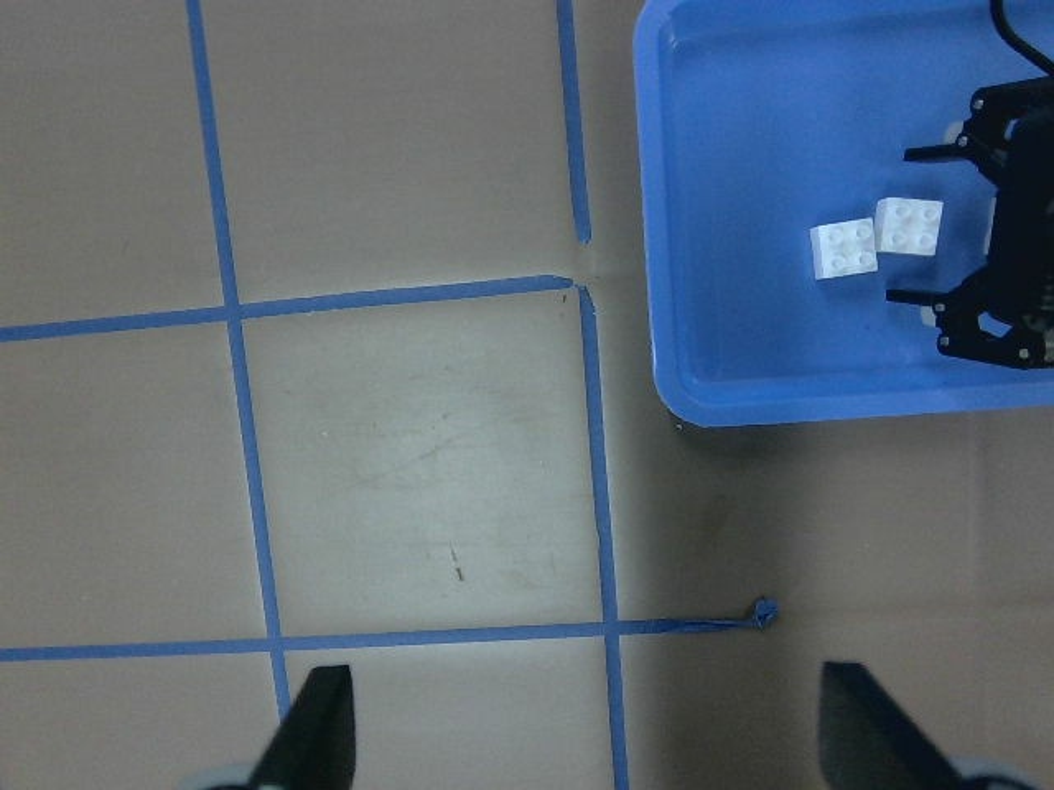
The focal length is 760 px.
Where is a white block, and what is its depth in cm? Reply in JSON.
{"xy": [844, 246], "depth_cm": 46.2}
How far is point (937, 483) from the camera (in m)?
0.495
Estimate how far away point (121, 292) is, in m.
0.528
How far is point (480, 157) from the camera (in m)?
0.495
